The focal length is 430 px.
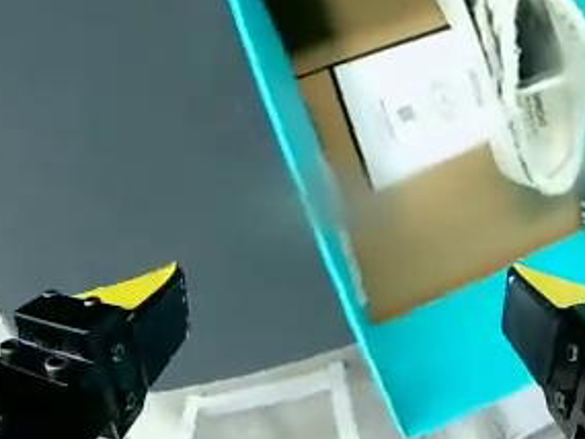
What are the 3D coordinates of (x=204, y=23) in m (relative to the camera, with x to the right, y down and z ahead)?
(-0.078, -0.159, 0.332)

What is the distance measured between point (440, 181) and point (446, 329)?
137 millimetres

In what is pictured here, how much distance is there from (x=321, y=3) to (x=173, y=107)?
0.505ft

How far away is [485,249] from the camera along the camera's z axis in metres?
0.398

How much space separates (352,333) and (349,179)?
0.537 feet

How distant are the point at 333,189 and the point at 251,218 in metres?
0.080

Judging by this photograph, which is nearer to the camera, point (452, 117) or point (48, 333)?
point (48, 333)

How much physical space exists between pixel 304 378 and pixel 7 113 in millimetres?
1241

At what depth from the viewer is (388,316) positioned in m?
0.418

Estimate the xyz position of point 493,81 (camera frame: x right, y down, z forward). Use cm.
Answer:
(15.5, -10.4, 29.8)

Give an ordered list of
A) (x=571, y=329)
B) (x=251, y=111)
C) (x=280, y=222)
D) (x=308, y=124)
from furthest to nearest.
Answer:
(x=280, y=222), (x=251, y=111), (x=308, y=124), (x=571, y=329)

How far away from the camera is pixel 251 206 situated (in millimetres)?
386

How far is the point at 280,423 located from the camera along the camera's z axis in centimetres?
145.7

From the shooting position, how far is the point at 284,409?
143.2cm

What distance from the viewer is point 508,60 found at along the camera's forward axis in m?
0.253

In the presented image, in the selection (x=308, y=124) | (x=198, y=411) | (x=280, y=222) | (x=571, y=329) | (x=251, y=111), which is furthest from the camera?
(x=198, y=411)

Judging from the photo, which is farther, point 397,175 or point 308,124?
point 397,175

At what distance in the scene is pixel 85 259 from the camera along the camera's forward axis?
405 millimetres

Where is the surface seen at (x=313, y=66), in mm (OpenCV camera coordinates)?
(16, -126, 343)

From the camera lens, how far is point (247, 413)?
1438mm

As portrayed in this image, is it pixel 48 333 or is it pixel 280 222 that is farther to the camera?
pixel 280 222

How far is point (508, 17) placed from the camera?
24.5 centimetres

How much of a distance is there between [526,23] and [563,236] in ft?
0.764
